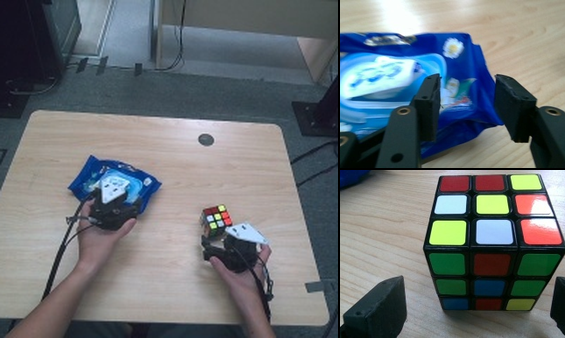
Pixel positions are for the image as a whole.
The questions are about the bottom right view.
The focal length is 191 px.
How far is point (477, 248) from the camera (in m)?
0.074
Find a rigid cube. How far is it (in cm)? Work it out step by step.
Pixel: (492, 239)
Endpoints: (424, 242), (564, 242)
Size in the image = 564 − 424 = 140 px
True size ≈ 5.5 cm
Distance = focal length × true size ÷ size in the image = 191 × 5.5 ÷ 140 = 7.5 cm
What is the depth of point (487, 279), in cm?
9.0
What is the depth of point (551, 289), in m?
0.126
